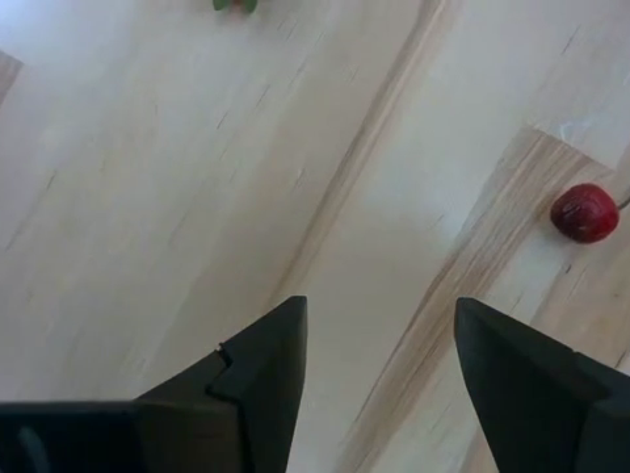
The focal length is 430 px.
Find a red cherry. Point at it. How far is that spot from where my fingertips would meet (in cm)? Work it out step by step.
Where the fingertips would meet: at (382, 315), depth ≈ 11.0 cm
Red cherry: at (583, 209), depth ≈ 15.9 cm
Ahead = object depth - fingertip depth = 15.9 - 11.0 = 4.9 cm
Right of the fingertips ≈ 8.0 cm
Down from the fingertips ≈ -3.1 cm
Straight-line distance = √(ahead² + right² + down²) = √(4.9² + 8.0² + (-3.1)²) = 9.9 cm
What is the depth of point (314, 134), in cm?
17.7
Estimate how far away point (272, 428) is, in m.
0.07
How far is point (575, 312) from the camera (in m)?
0.18
